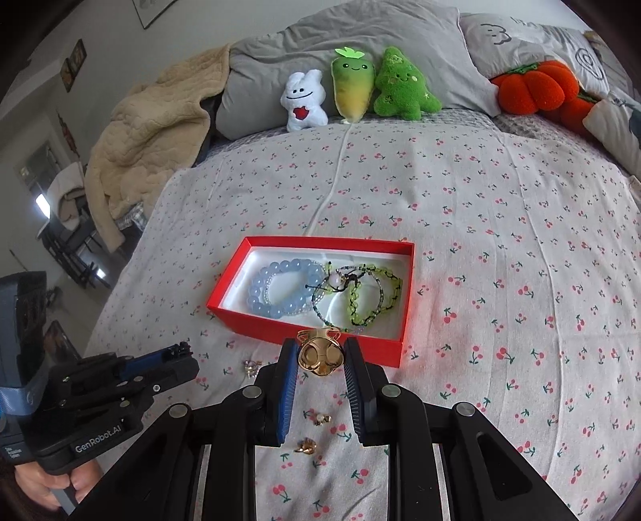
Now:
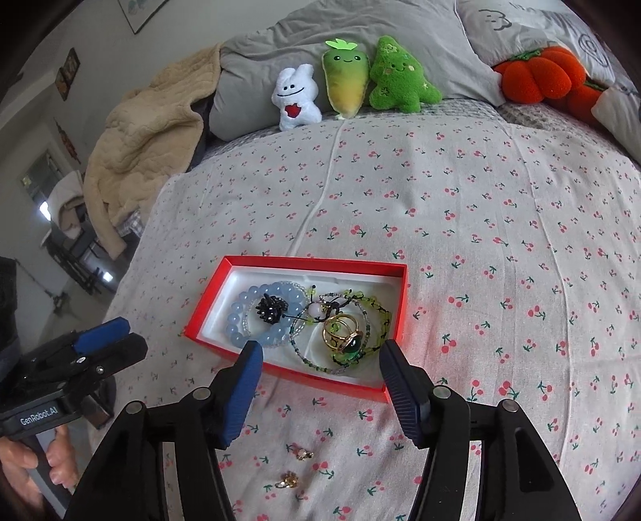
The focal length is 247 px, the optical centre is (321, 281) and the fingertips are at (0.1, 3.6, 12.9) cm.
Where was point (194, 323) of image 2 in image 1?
[215, 297]
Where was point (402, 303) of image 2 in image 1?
[410, 277]
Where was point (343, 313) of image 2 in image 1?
[361, 283]
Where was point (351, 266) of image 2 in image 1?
[365, 244]
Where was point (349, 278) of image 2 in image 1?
[363, 255]
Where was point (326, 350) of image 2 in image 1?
[345, 314]
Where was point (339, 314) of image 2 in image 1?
[357, 284]
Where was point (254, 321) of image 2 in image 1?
[275, 292]
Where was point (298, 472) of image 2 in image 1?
[315, 438]
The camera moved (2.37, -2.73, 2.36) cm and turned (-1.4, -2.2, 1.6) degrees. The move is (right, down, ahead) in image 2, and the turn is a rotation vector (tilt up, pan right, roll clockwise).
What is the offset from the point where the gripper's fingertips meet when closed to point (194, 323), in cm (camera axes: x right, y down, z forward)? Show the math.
In image 1: (215, 297)
Lens distortion: too large to triangulate
Depth by eye ≈ 20.5 cm
Right of the camera ≈ -11.7 cm
Down from the camera ≈ 3.8 cm
From the fingertips = (right, down, depth) − fingertips = (-11.7, 3.8, 20.5) − (0.1, 3.6, 12.9) = (-11.8, 0.2, 7.6) cm
Between the fingers? no
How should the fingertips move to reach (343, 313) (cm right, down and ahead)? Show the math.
In image 1: (361, 283)
Lens distortion: small
Corrected for the turn = (361, 283) rotated by (1.4, 2.2, -1.6) degrees = (371, 276)
Parallax in y = 276 − 313 = -37 px
Pixels from centre = 276 − 281 = -5 px
Depth = (focal length × move down − pixels from centre × move ahead) ÷ parallax = (247 × (-2.73) − (-5) × 2.36) ÷ (-37) = (-674.31 − (-11.8)) ÷ (-37) = -662.51 ÷ (-37) = 17.9 cm
Right of the camera = (x − centre x) × depth ÷ focal length = (343 − 321) × 17.9 ÷ 247 = 1.6 cm
Down from the camera = (y − centre y) × depth ÷ focal length = (313 − 281) × 17.9 ÷ 247 = 2.3 cm
From the fingertips = (right, down, depth) − fingertips = (1.6, 2.3, 17.9) − (0.1, 3.6, 12.9) = (1.5, -1.3, 5.0) cm
Between the fingers? no
